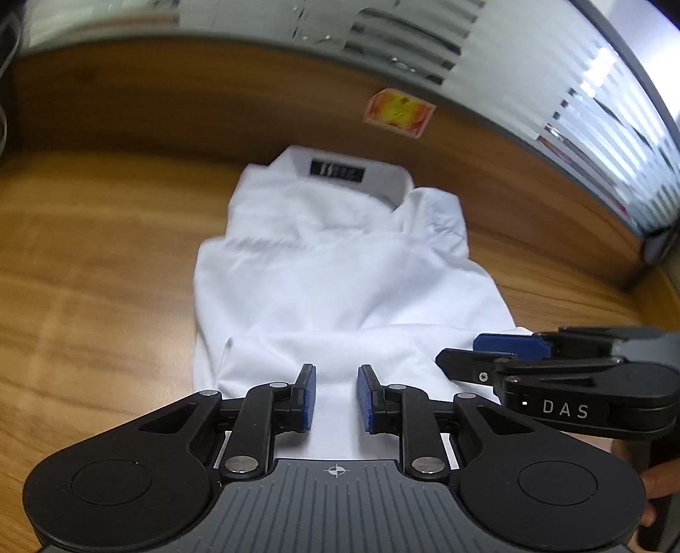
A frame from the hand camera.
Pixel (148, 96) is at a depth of 22.2cm.
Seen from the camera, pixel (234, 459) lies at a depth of 6.0cm.
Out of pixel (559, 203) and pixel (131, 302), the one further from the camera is pixel (559, 203).
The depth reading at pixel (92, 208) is 19.3cm.
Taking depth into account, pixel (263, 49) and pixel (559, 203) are 39.3cm apart.
